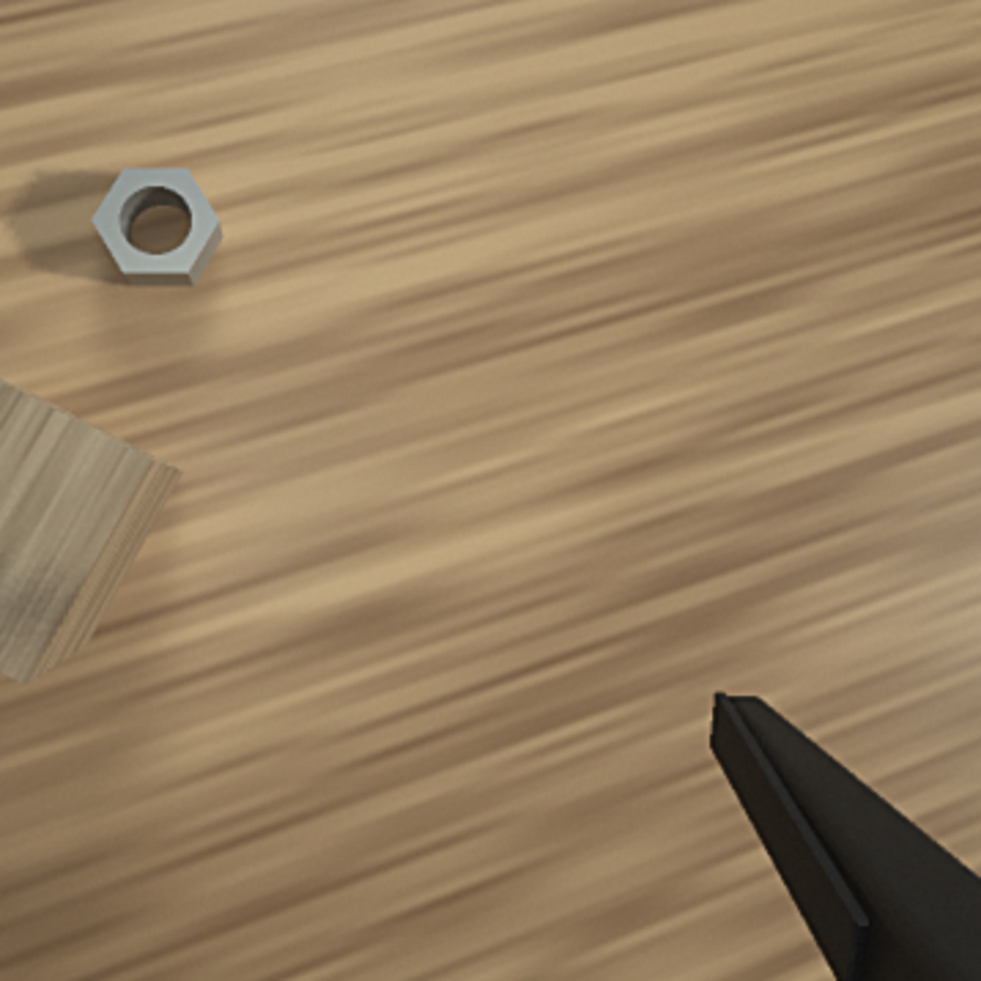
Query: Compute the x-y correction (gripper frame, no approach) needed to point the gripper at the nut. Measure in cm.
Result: 4 cm to the left, 5 cm up
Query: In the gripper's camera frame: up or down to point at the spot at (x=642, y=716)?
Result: Down
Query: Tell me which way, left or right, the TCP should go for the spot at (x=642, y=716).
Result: Right
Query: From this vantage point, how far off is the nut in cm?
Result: 16 cm
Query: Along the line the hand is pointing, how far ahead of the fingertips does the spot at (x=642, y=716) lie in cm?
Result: 7 cm
